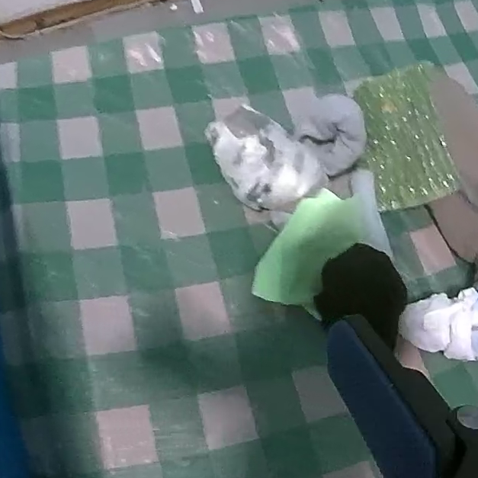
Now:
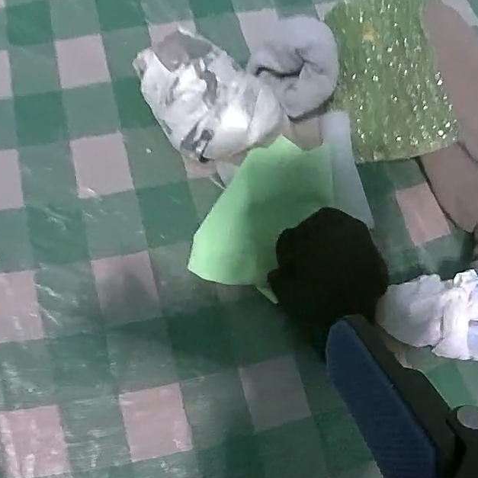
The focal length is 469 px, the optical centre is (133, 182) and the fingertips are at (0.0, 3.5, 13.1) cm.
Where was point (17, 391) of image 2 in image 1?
[113, 393]
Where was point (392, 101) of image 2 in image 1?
[407, 160]
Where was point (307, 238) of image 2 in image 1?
[343, 267]
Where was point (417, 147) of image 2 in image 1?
[426, 196]
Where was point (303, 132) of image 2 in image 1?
[338, 186]
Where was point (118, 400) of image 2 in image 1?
[196, 400]
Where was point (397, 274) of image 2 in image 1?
[413, 296]
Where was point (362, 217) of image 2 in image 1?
[385, 250]
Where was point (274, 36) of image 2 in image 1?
[316, 112]
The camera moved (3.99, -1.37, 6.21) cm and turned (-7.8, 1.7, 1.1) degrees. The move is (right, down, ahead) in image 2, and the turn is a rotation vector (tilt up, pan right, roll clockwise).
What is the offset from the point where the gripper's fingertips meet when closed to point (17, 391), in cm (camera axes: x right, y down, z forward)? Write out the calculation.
Same point in image 1: (113, 393)
Lens distortion: too large to triangulate
Depth ≈ 21.0 cm
Right of the camera ≈ -5.7 cm
Down from the camera ≈ 10.3 cm
From the fingertips = (right, down, depth) - fingertips = (-5.7, 10.3, 21.0) - (0.0, 3.5, 13.1) = (-5.7, 6.8, 7.9) cm
Would closing now pinch that exact spot? no
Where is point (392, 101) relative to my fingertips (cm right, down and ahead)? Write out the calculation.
Same point in image 1: (407, 160)
Lens distortion: too large to triangulate
Depth ≈ 24.2 cm
Right of the camera ≈ 15.2 cm
Down from the camera ≈ -4.7 cm
From the fingertips = (right, down, depth) - fingertips = (15.2, -4.7, 24.2) - (0.0, 3.5, 13.1) = (15.2, -8.2, 11.1) cm
Would closing now pinch that exact spot? no
